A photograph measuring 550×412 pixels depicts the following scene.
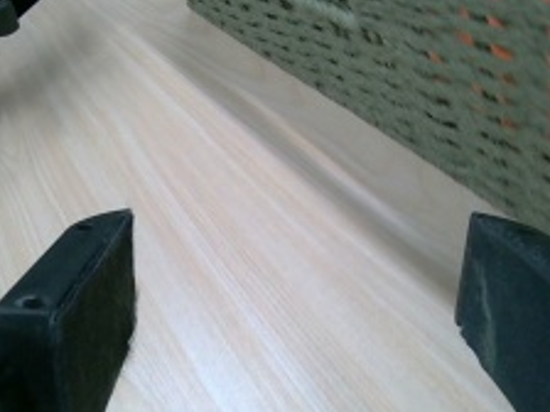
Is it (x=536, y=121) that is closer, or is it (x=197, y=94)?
(x=536, y=121)

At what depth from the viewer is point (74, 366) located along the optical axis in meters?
0.07

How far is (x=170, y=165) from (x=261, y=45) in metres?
0.09

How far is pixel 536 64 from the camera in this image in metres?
0.14

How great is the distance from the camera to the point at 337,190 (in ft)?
0.86

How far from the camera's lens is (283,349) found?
0.23m

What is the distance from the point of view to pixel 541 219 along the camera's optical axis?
0.653ft

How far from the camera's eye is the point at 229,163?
11.99 inches

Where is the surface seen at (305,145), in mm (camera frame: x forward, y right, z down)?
(286, 16, -32)

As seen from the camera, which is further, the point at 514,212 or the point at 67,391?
the point at 514,212

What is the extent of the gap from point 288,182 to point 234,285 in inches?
2.38

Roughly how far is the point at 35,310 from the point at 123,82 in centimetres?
36.1

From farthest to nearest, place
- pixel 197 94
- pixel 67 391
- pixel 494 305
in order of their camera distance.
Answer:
pixel 197 94 > pixel 494 305 > pixel 67 391

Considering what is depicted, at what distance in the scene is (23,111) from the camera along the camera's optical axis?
0.44 metres

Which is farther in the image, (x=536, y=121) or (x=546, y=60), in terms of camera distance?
(x=536, y=121)

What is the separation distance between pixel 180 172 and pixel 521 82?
0.21 meters

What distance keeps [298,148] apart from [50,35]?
0.34m

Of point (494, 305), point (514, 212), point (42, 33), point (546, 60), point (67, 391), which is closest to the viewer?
point (67, 391)

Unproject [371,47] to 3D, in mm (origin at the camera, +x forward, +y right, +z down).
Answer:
(208, 37, -61)

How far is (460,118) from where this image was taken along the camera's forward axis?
0.19 metres

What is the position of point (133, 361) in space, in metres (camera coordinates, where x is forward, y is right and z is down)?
(0.261, -0.070, 0.078)

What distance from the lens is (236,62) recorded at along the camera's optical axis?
350mm

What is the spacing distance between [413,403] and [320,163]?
0.410 ft
